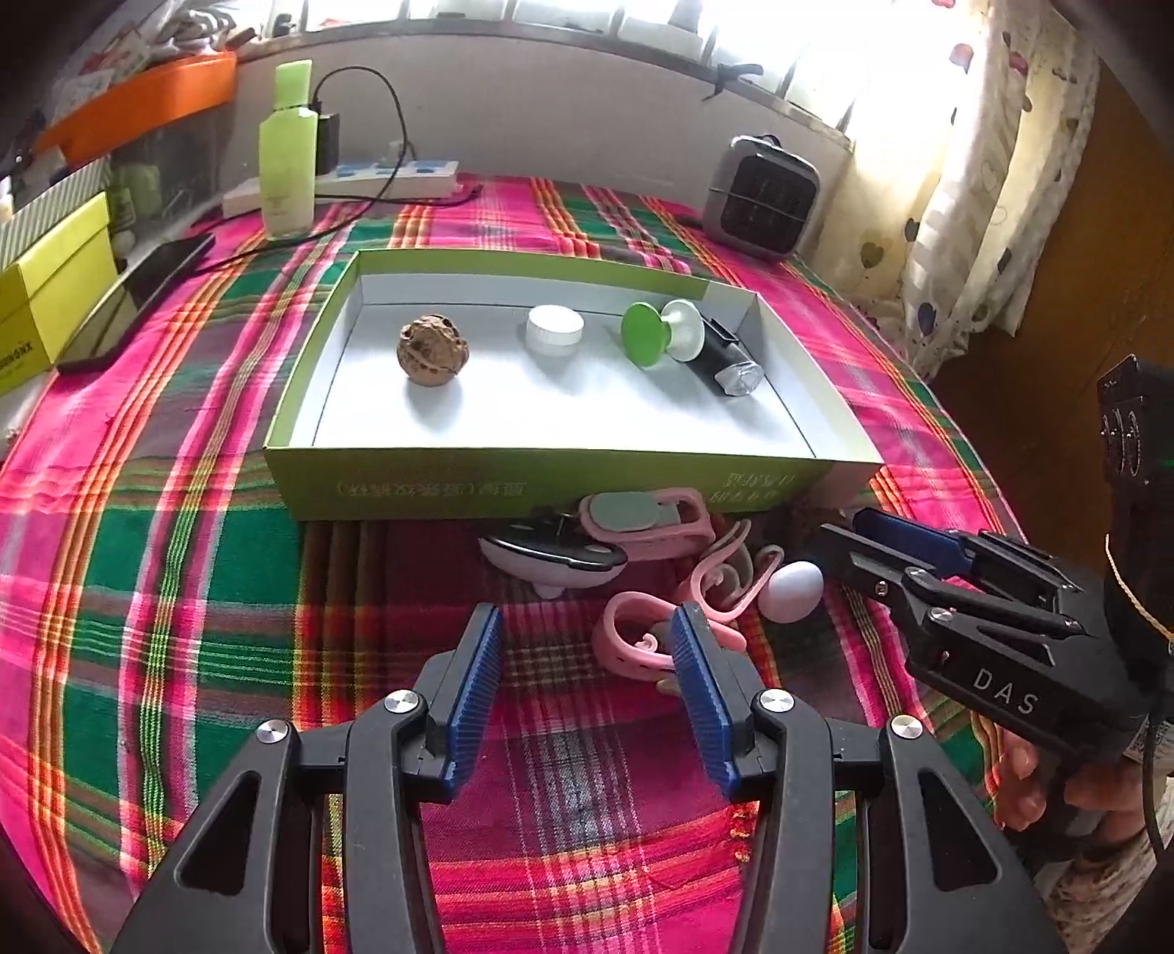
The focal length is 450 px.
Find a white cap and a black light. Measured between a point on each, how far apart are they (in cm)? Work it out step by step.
White cap: at (555, 330), depth ≈ 19.8 cm
Black light: at (726, 362), depth ≈ 21.9 cm
Gap in the image plane ≈ 8.7 cm
Depth gap = 21.9 - 19.8 = 2.1 cm
Distance = sqrt(gap in the image plane^2 + depth gap^2) = sqrt(8.7^2 + 2.1^2) = 8.9 cm
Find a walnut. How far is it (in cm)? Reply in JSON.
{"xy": [434, 348], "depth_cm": 16.8}
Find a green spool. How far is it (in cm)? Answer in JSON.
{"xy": [660, 335], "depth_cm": 20.9}
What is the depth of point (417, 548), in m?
0.141
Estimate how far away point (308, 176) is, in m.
0.235
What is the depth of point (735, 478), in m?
0.156
